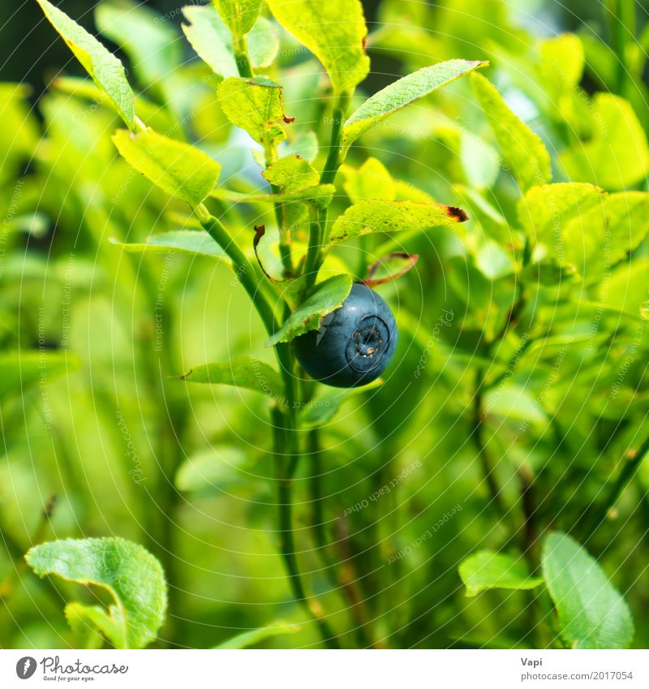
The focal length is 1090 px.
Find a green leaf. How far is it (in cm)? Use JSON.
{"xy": [404, 94], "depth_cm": 7.4}
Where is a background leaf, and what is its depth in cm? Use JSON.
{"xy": [113, 577], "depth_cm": 8.5}
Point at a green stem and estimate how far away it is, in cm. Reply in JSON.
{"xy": [287, 520], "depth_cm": 9.1}
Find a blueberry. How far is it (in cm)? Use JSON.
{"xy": [350, 342], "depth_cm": 8.1}
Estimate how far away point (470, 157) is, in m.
0.108
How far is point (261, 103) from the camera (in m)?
0.075
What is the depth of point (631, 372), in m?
0.109
